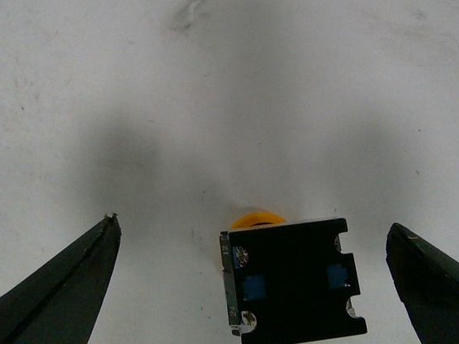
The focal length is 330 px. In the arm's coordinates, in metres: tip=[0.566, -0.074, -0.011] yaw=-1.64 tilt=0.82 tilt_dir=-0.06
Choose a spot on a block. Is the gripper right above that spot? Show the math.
Block: pixel (291, 278)
Spot straight below the gripper: (248, 219)
Error right in the image: about 0.010 m
Error up in the image: about -0.015 m
Image right, in the arm's axes = (cos(yaw), sin(yaw)) = (cos(-1.64), sin(-1.64)) = (-0.069, -0.998)
Image up, in the arm's axes = (-sin(yaw), cos(yaw)) = (0.998, -0.069)
Move = error right * image right + error up * image up = 0.010 * (-0.069, -0.998) + (-0.015) * (0.998, -0.069) = (-0.016, -0.009) m
Target = tip + move = (0.566, -0.074) + (-0.016, -0.009) = (0.550, -0.083) m
Length of the move = sqrt((-0.016)^2 + (-0.009)^2) = 0.018 m
Lined up (within 0.02 m)? 0.018 < 0.02, so yes
